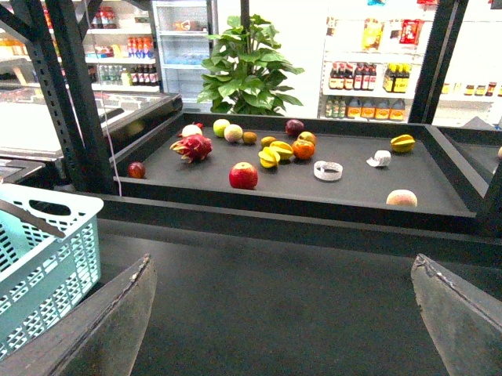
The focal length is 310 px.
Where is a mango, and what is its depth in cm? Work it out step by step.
Pixel: (402, 143)
Edges: (390, 143), (414, 143)
Apparent size = 414 − 390 = 24 px
True size ≈ 9.5 cm
Depth = focal length × true size / apparent size = 310 × 9.5 / 24 = 122.7 cm
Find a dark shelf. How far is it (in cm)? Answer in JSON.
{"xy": [346, 192], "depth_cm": 102.1}
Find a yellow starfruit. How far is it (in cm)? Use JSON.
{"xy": [275, 155], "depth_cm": 116.6}
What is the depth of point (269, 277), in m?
0.692
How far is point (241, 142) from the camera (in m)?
1.399
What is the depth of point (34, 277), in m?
0.496
